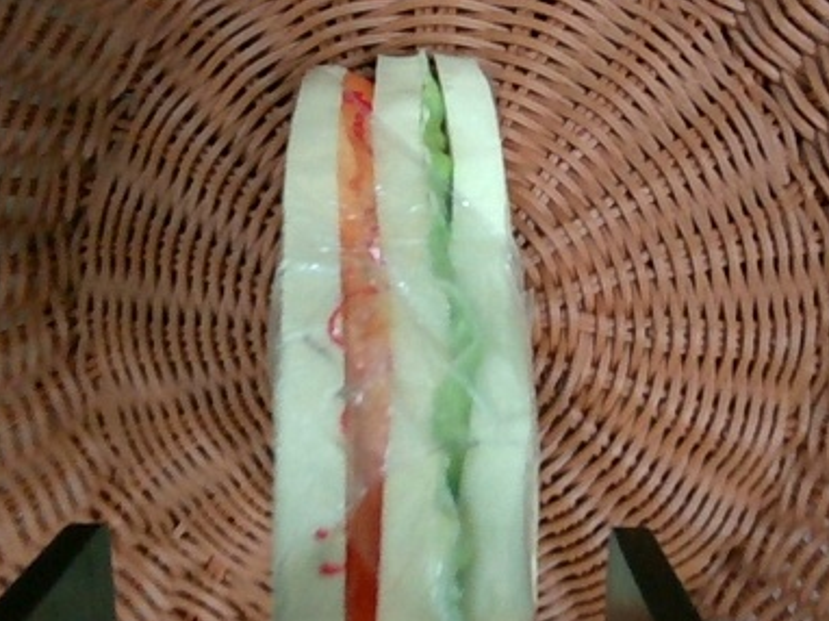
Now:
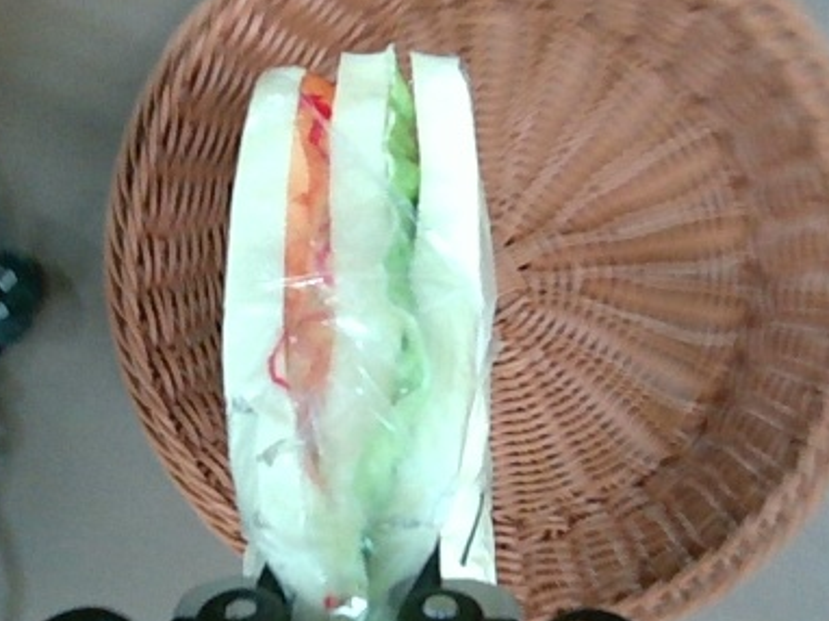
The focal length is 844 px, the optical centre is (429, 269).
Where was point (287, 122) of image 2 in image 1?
moved
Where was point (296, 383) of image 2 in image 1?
moved
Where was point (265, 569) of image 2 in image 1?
on the gripper
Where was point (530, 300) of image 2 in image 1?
hidden
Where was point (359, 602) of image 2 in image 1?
moved
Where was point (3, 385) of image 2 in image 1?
out of view
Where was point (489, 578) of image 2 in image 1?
moved
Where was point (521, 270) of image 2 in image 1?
hidden
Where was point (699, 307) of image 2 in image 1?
[713, 476]
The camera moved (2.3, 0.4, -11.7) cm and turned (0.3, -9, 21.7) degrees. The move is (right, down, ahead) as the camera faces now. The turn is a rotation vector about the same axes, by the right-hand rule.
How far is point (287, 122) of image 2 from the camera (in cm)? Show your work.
Same point in image 1: it moved, so can't triangulate
Depth by eye ≈ 15.1 cm
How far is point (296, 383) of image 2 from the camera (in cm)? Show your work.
Same point in image 1: it moved, so can't triangulate
Depth by eye ≈ 12.8 cm
